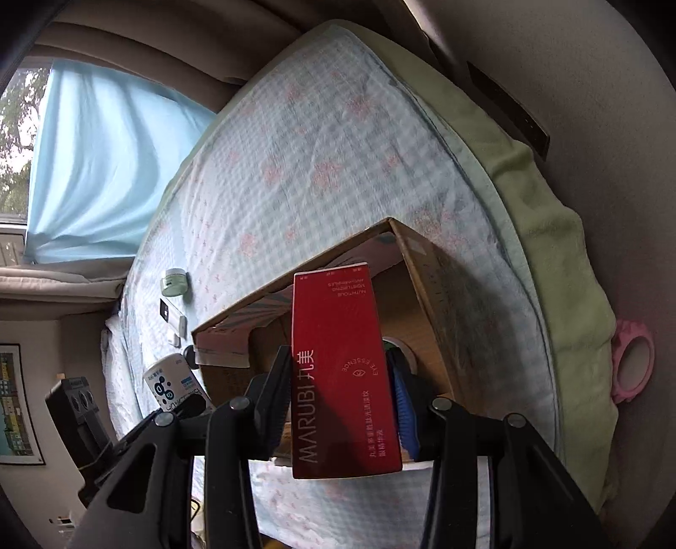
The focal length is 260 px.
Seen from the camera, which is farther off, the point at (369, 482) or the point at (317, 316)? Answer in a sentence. It would be the point at (369, 482).
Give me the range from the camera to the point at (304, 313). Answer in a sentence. It's 0.121 m away.
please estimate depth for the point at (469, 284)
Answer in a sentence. It's roughly 0.218 m from the lens.
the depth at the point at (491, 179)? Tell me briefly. Looks like 0.204 m.
